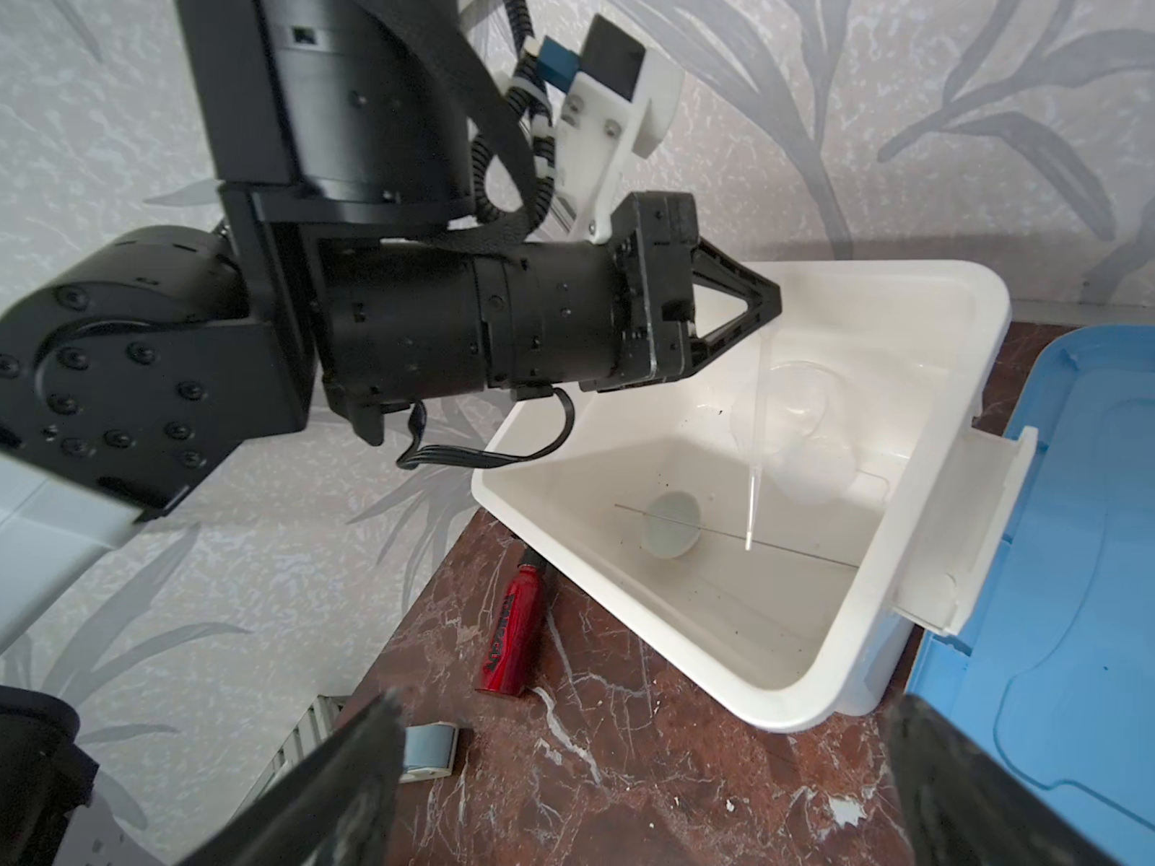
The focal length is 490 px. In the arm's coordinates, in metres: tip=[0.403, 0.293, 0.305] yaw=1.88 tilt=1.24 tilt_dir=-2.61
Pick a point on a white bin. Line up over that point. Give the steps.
White bin: at (900, 554)
Spot straight below the gripper: (906, 821)
Gap right in the picture ≈ 0.050 m
Gap up in the picture ≈ 0.071 m
Picture right, in the arm's axes = (cos(yaw), sin(yaw)) = (cos(1.88), sin(1.88)) = (-0.304, 0.953)
Picture up, in the arm's axes = (-sin(yaw), cos(yaw)) = (-0.953, -0.304)
Move = gap right × picture right + gap up × picture up = 0.050 × (-0.304, 0.953) + 0.071 × (-0.953, -0.304) = (-0.083, 0.026) m
Goal = tip + move = (0.403, 0.293) + (-0.083, 0.026) = (0.320, 0.319) m
Distance to move = √((-0.083)² + 0.026²) = 0.087 m
Lined up before moving (within 0.02 m)? 0.087 ≥ 0.02, so no
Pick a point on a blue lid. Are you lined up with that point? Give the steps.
Blue lid: at (1151, 647)
Spot straight below the gripper: (906, 821)
Gap right in the picture ≈ 0.147 m
Gap up in the picture ≈ 0.065 m
Picture right, in the arm's axes = (cos(yaw), sin(yaw)) = (cos(1.88), sin(1.88)) = (-0.304, 0.953)
Picture up, in the arm's axes = (-sin(yaw), cos(yaw)) = (-0.953, -0.304)
Move = gap right × picture right + gap up × picture up = 0.147 × (-0.304, 0.953) + 0.065 × (-0.953, -0.304) = (-0.107, 0.120) m
Goal = tip + move = (0.403, 0.293) + (-0.107, 0.120) = (0.296, 0.413) m
Distance to move = √((-0.107)² + 0.120²) = 0.161 m
Lined up (within 0.02 m)? 0.161 ≥ 0.02, so no
